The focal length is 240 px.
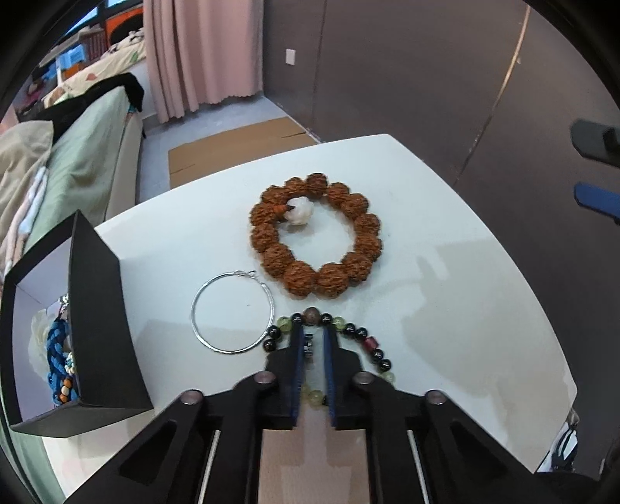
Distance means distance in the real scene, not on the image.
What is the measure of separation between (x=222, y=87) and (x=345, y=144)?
1.444 metres

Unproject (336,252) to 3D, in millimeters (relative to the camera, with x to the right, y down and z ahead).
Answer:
(16, -11, 155)

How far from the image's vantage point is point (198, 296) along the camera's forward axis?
0.134 meters

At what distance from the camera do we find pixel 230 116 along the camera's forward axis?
1129mm

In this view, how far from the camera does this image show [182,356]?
11.5cm

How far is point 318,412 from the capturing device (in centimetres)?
10.7

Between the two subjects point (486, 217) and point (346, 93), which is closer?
point (486, 217)

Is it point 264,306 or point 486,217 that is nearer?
point 264,306

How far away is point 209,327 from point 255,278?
0.040 m

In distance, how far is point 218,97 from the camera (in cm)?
112.7

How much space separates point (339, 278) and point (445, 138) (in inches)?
22.51

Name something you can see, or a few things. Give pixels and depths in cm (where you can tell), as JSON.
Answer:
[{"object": "blue braided cord", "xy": [58, 345]}, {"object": "black box", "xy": [97, 310]}, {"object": "white table", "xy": [446, 310], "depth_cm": 13.8}, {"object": "single white bead", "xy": [300, 211], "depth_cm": 14.9}]

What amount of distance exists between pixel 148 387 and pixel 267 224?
0.124 meters

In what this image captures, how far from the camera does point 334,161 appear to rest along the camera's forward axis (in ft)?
0.672

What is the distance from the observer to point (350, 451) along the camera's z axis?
9.6 cm

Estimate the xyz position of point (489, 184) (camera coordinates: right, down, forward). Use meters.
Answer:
(0.411, -0.196, 0.414)

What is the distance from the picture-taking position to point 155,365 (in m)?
0.109

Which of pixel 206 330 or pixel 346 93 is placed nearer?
pixel 206 330
